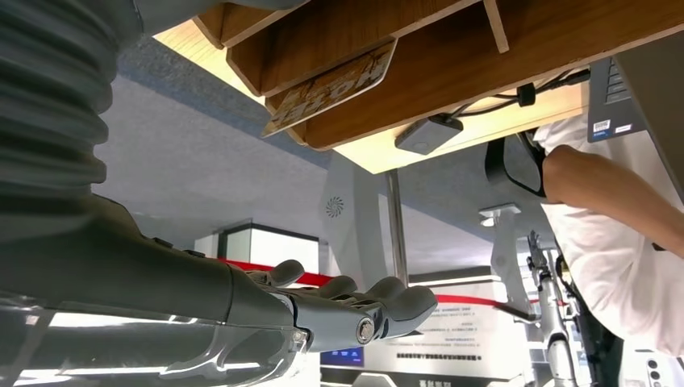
The camera is separated from pixel [421, 280] by 8.5 metres.
From the lens, pixel [478, 330] is about 8.0 metres away.
Measured in 3D, the distance from pixel [421, 280] to pixel [478, 330] is 1.6 metres.
